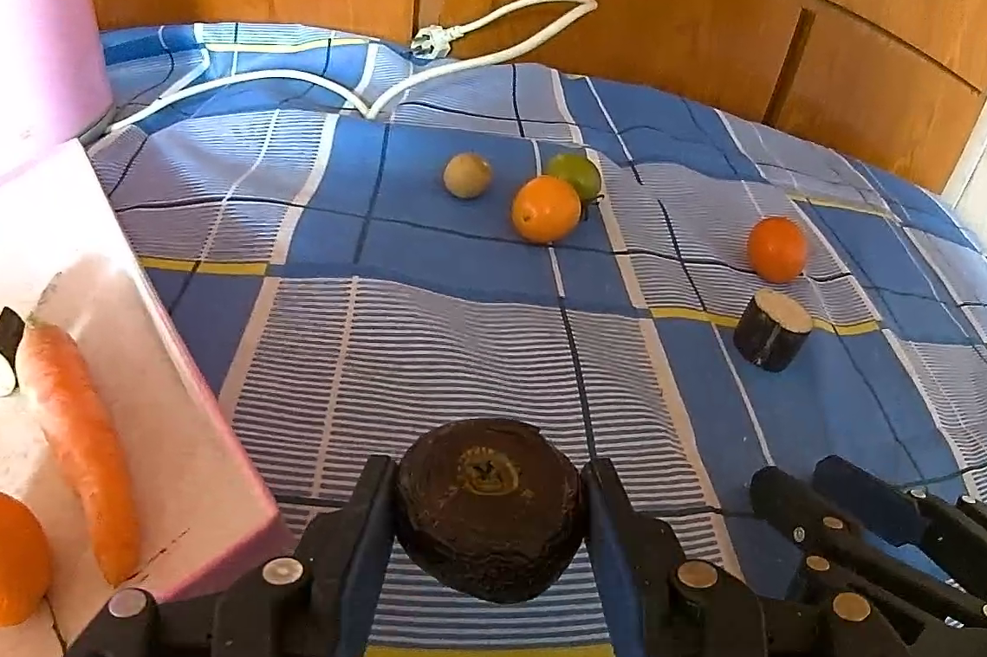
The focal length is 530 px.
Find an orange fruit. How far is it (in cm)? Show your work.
Pixel: (547, 205)
Edges: (522, 186), (569, 233)
Size in the image = sqrt((569 - 522)^2 + (233 - 186)^2) = 66 px
True size ≈ 3.4 cm
Depth = focal length * true size / size in the image = 530 * 3.4 / 66 = 27.3 cm
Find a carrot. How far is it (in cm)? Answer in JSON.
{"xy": [51, 370], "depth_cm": 13.4}
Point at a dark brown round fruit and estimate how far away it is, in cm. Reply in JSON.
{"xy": [490, 503], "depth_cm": 10.3}
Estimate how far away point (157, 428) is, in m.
0.157
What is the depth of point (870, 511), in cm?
15.4
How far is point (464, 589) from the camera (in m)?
0.099
